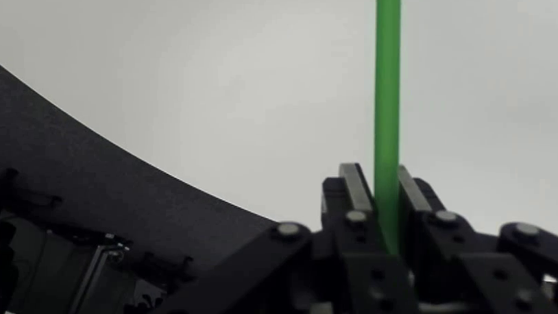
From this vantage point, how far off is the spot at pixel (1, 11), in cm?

Roughly 42.8cm

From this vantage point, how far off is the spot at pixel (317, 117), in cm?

Roughly 45.7cm

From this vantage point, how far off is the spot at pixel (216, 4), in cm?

Roughly 36.2cm

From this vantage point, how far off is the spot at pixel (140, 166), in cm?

Roughly 257.6cm

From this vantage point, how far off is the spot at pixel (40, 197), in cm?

Roughly 343.2cm

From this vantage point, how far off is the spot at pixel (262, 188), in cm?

Roughly 61.9cm

